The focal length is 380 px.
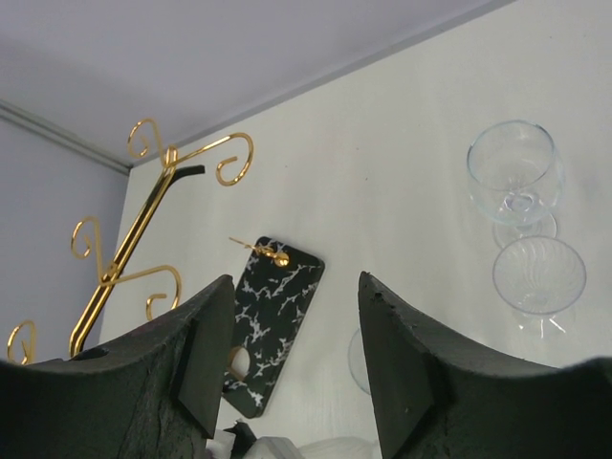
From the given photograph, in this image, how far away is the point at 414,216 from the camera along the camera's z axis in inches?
20.86

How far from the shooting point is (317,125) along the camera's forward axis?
684 mm

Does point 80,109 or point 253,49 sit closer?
point 253,49

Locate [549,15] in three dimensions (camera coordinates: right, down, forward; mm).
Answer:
(337, -300, 513)

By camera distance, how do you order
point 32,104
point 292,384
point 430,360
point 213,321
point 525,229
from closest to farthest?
point 430,360 < point 213,321 < point 525,229 < point 292,384 < point 32,104

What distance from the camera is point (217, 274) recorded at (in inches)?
27.71

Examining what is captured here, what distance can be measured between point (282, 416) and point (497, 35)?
0.64 meters

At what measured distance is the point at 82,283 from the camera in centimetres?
90.1

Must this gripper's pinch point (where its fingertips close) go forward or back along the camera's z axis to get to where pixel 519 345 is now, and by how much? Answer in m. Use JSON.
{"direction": "forward", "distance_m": 0.267}

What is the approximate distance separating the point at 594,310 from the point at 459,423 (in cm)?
43.7

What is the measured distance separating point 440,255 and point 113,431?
48.4 cm

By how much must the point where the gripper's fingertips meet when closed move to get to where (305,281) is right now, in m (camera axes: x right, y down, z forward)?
(0.003, 0.054, 0.424)

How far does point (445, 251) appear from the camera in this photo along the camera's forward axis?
1.616 feet

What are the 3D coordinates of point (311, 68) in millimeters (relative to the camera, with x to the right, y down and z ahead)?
(10, -315, 716)

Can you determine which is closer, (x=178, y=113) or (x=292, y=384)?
(x=292, y=384)

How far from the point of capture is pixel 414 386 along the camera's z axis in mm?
77

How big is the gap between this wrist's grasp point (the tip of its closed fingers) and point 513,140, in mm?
247

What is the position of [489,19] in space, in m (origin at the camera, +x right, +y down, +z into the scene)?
(0.278, -0.324, 0.562)

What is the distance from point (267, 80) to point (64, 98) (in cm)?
44.7

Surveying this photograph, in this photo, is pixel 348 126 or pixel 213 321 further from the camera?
pixel 348 126

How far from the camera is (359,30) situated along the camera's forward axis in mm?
636

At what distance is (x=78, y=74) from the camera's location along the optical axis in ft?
2.41

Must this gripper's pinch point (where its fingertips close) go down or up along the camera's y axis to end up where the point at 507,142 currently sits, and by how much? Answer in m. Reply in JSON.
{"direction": "up", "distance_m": 0.093}

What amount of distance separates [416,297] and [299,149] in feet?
1.14

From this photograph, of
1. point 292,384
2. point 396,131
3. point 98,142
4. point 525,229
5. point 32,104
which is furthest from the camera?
point 98,142

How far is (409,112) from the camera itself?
587 mm

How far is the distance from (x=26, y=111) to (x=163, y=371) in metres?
1.02
